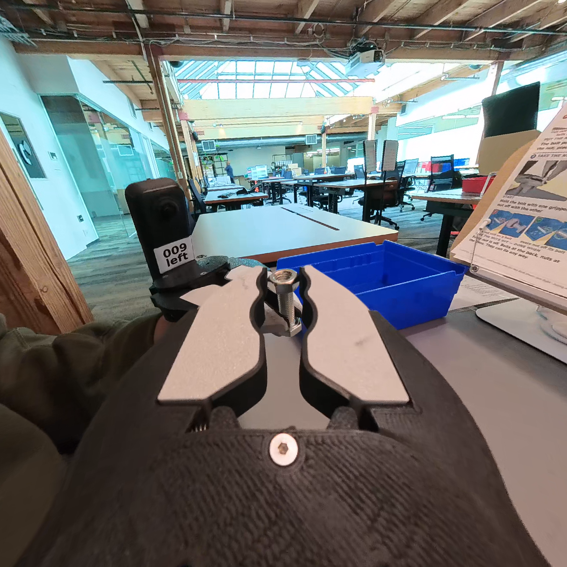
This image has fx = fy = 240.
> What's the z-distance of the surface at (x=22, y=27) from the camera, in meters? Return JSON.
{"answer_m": 3.19}
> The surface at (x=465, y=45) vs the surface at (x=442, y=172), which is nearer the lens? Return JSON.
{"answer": "surface at (x=442, y=172)"}
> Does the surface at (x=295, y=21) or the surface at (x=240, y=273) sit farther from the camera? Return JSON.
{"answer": "surface at (x=295, y=21)"}
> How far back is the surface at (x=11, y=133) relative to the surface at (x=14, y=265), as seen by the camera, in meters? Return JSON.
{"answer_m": 2.59}
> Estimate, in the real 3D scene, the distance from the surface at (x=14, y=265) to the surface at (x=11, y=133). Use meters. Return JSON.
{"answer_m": 4.40}
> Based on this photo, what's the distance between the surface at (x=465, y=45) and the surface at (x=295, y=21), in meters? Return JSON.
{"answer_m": 3.73}
